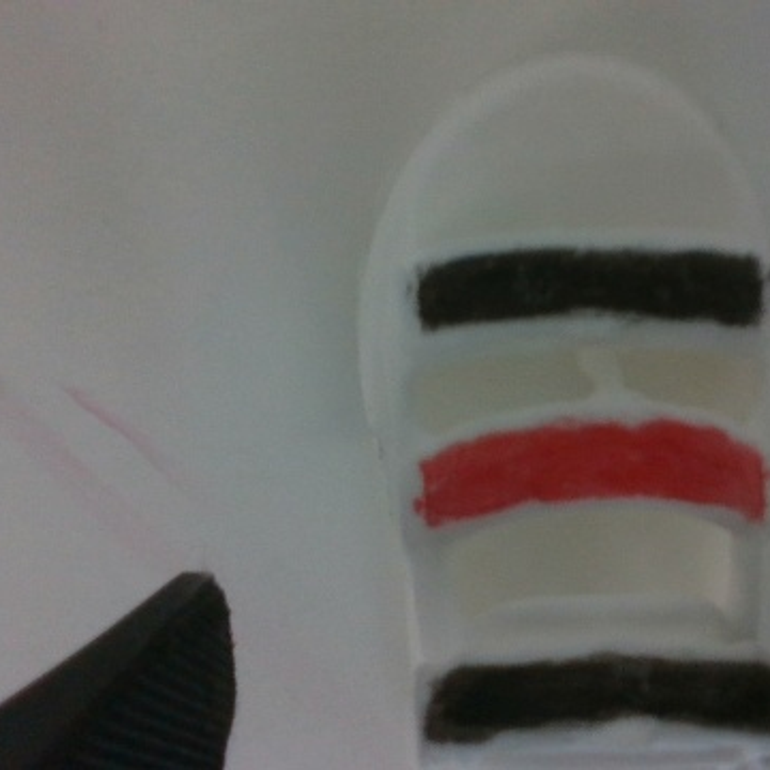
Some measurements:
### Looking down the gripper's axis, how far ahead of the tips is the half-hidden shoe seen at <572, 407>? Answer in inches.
0.6

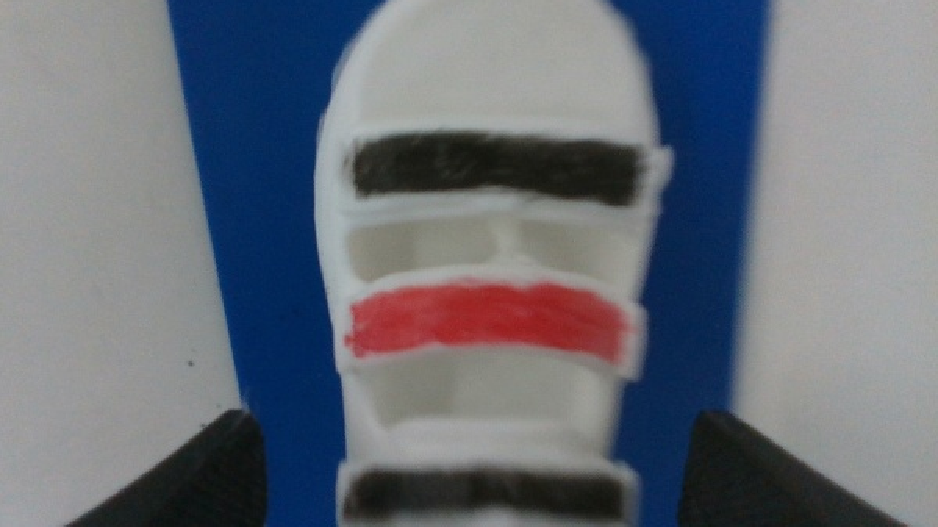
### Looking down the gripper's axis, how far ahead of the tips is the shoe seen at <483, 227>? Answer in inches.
0.4

